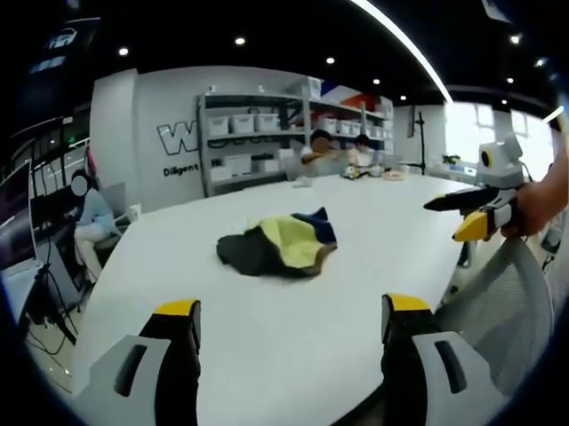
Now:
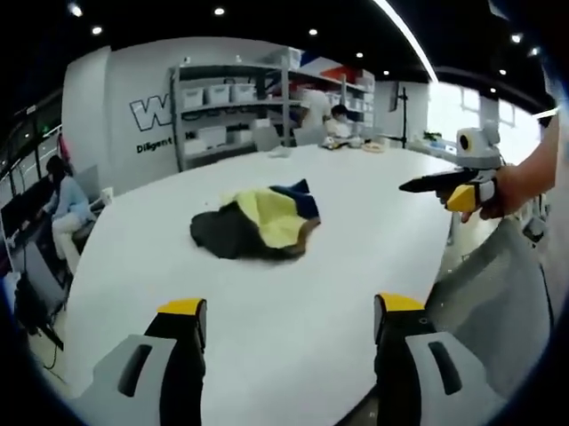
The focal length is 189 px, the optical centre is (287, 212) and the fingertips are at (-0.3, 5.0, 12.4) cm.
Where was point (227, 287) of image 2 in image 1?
[248, 299]
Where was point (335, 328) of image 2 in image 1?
[345, 338]
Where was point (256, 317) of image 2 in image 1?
[272, 325]
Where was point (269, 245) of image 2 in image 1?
[289, 265]
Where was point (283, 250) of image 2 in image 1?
[301, 270]
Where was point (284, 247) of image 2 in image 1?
[302, 267]
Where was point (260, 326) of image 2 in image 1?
[276, 333]
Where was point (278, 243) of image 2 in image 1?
[297, 264]
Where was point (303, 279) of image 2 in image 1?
[319, 296]
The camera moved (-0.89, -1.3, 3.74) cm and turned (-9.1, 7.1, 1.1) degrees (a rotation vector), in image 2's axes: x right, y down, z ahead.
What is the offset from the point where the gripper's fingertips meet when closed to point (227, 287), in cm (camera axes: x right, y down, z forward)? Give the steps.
Same point in image 1: (248, 299)
Lens distortion: too large to triangulate
Estimated depth ≈ 27.3 cm
Right of the camera ≈ -9.7 cm
Down from the camera ≈ 11.9 cm
Offset = (right, down, depth) - fingertips = (-9.7, 11.9, 27.3) - (-0.3, 5.0, 12.4) = (-9.4, 6.9, 14.9) cm
Would the fingertips close on that exact spot? no
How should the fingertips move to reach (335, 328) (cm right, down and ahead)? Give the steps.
Same point in image 1: (345, 338)
Lens distortion: too large to triangulate
Estimated depth ≈ 20.4 cm
Right of the camera ≈ 6.1 cm
Down from the camera ≈ 15.0 cm
Offset = (right, down, depth) - fingertips = (6.1, 15.0, 20.4) - (-0.3, 5.0, 12.4) = (6.4, 10.0, 8.0) cm
Would the fingertips close on that exact spot? no
